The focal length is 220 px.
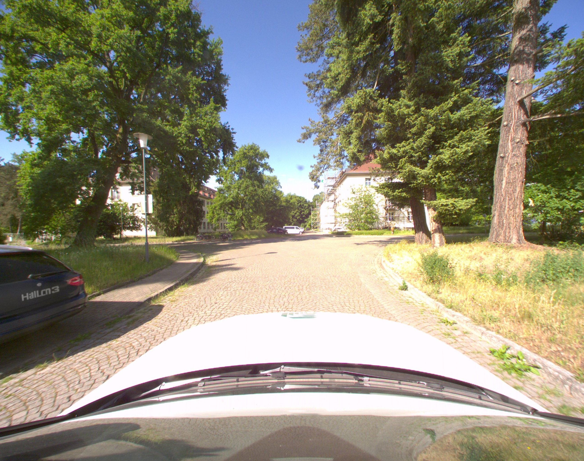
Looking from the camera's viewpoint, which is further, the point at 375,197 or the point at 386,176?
the point at 375,197

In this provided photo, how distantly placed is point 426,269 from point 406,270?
6.15 ft

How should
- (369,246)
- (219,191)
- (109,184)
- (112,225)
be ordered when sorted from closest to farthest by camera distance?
(369,246)
(109,184)
(112,225)
(219,191)

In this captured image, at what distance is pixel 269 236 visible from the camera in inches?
1368

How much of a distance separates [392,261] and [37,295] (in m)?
9.04

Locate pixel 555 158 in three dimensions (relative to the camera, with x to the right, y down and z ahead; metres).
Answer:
(10.89, -2.94, 9.17)

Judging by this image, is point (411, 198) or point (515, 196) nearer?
point (515, 196)

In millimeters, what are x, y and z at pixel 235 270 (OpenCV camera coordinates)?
(-2210, 1503, 8011)

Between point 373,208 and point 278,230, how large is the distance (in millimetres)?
20230

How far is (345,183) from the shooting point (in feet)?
152

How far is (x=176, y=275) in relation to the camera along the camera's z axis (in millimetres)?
7224

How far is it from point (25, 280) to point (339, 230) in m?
43.3

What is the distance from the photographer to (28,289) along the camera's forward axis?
292cm

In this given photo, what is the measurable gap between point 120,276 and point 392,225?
4140 cm

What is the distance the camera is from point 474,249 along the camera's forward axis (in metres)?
7.84

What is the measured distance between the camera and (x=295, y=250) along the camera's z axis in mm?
14176

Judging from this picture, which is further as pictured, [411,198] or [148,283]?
[411,198]

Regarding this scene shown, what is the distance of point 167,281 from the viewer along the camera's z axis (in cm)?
652

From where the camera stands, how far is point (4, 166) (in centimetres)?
6112

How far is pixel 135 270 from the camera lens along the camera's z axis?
746cm

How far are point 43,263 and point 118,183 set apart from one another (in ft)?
81.4

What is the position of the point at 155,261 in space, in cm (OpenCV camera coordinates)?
(-577, 129, 897)

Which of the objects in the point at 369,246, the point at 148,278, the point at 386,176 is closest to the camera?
the point at 148,278
